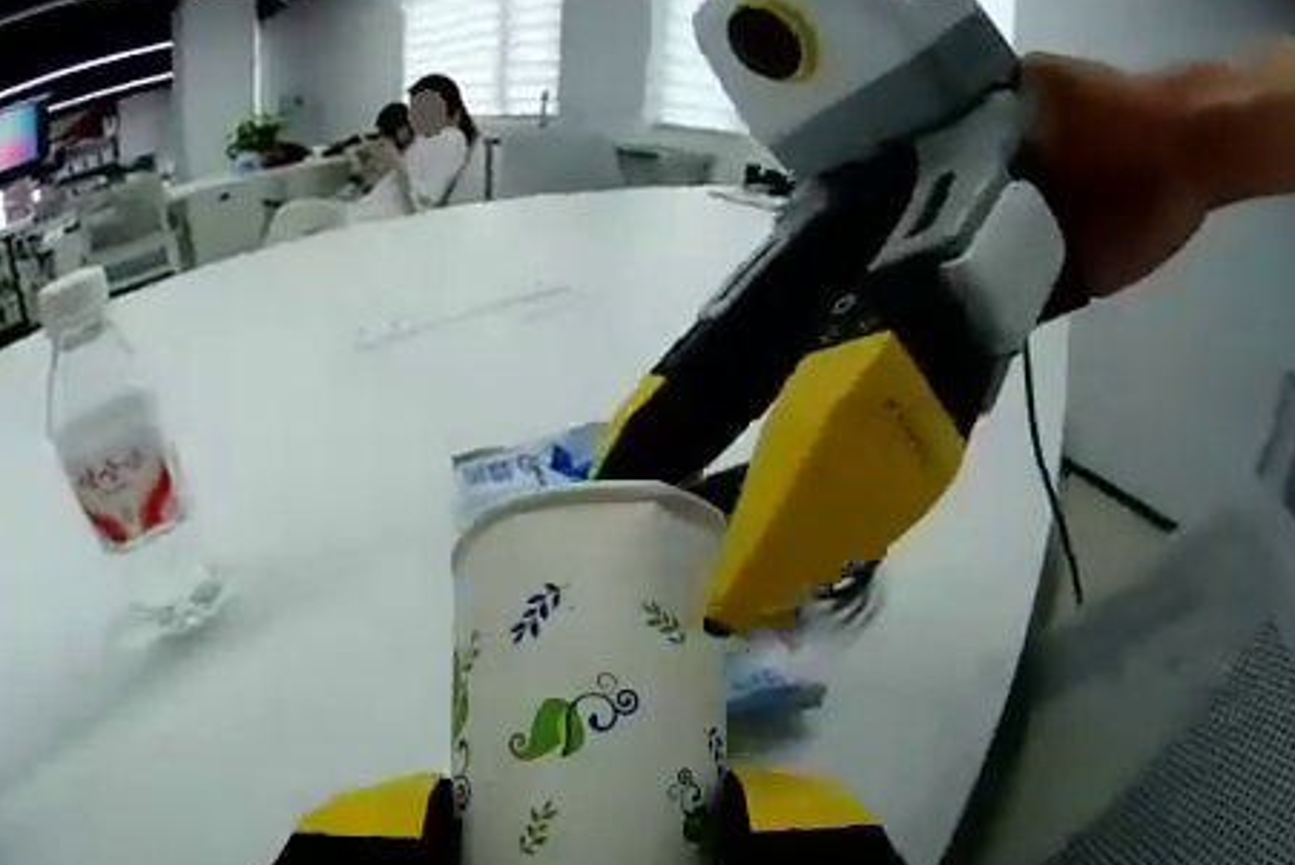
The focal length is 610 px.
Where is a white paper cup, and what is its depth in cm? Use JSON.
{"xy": [590, 702], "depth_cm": 10.0}
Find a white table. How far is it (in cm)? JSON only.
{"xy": [337, 541], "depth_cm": 31.9}
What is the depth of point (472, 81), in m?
3.383
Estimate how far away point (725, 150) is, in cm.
248.6
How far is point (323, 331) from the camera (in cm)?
57.0
